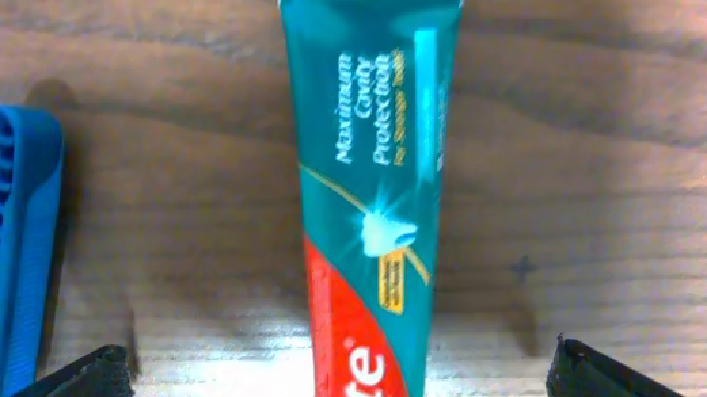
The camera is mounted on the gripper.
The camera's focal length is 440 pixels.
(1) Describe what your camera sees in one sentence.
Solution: A teal and red toothpaste tube lies on a wooden surface between two dark gripper tips, with part of a blue plastic object at the left edge.
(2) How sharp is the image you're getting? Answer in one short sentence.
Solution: It's a little soft and blurry, but the larger printed words are still readable.
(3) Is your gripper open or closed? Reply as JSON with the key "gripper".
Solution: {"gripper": "open"}
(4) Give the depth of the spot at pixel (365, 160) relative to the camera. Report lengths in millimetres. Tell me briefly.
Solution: Roughly 77 millimetres.
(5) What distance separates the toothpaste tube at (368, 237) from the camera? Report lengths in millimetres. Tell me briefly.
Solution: Roughly 78 millimetres.
